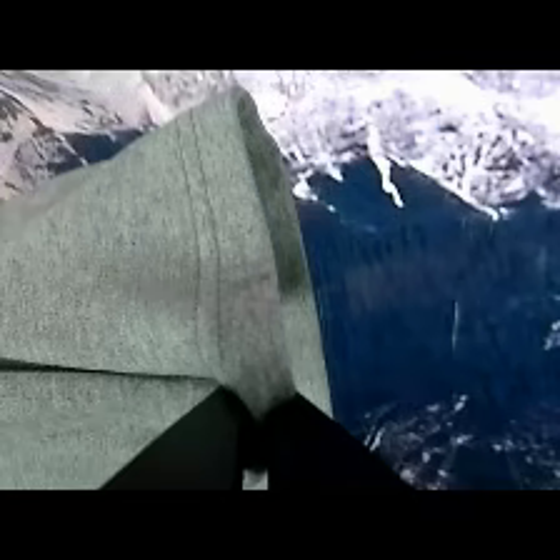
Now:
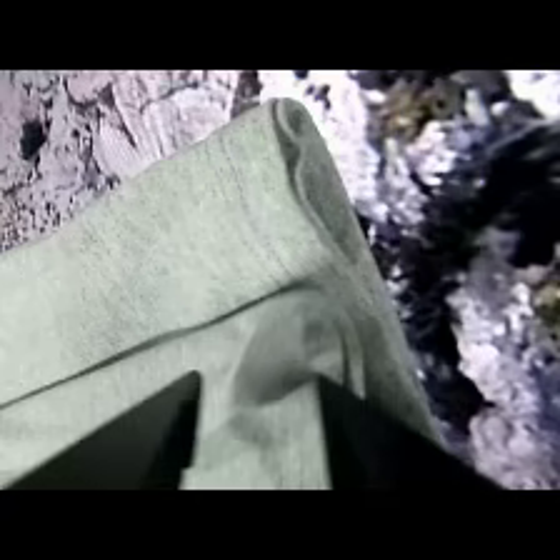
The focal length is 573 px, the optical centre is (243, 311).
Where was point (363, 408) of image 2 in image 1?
on the gripper
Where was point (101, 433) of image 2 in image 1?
on the gripper
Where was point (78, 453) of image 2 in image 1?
on the gripper
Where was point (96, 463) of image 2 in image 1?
on the gripper
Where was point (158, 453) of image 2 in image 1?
on the gripper
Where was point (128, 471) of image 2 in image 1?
on the gripper
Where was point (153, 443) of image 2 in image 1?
on the gripper
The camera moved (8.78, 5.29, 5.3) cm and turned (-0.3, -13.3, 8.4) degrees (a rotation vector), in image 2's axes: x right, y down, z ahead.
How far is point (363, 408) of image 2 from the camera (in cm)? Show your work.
Same point in image 1: it moves with the camera, so can't triangulate
Estimated depth ≈ 13.7 cm
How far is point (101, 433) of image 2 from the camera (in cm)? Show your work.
Same point in image 1: it moves with the camera, so can't triangulate
Estimated depth ≈ 12.0 cm
